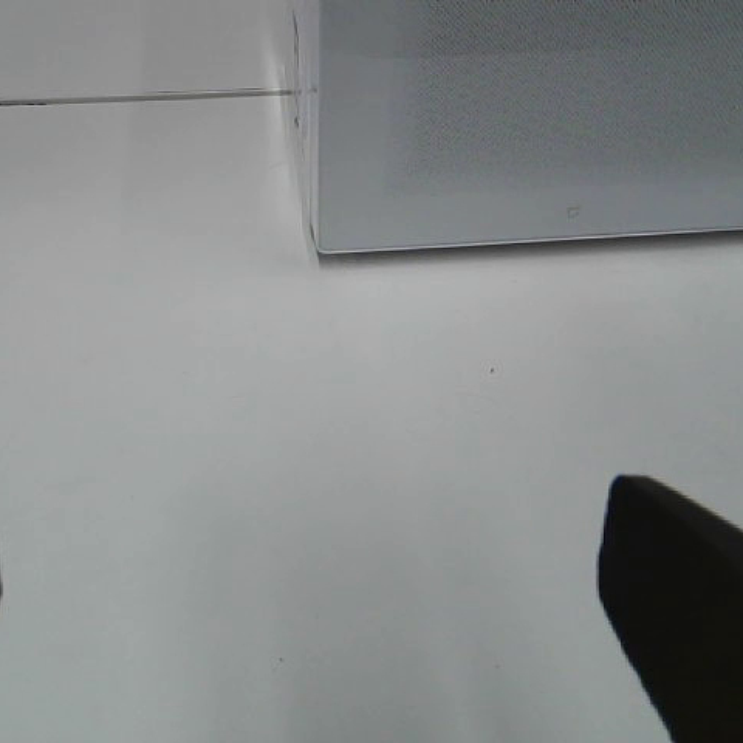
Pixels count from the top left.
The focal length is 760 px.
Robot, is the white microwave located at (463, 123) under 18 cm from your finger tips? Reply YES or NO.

NO

